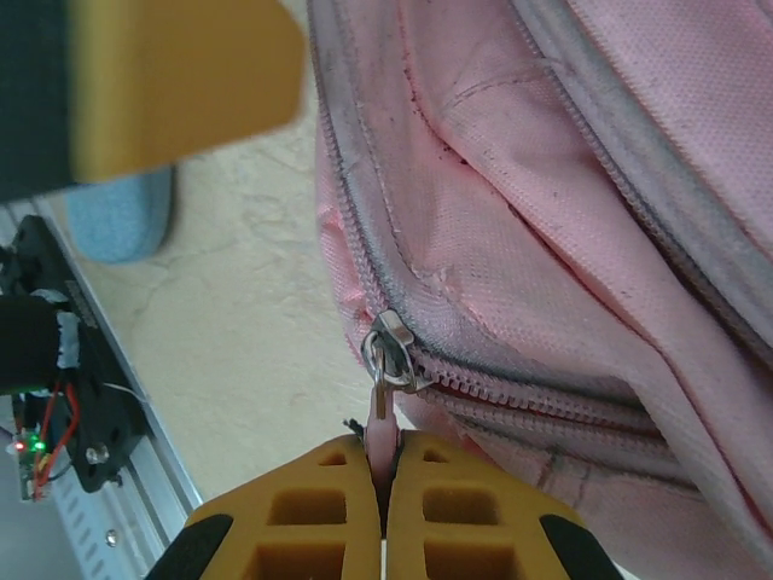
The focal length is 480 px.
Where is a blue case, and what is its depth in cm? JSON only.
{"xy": [121, 218], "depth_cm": 25.0}
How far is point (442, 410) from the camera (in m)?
0.09
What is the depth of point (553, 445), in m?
0.09
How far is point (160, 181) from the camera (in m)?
0.25
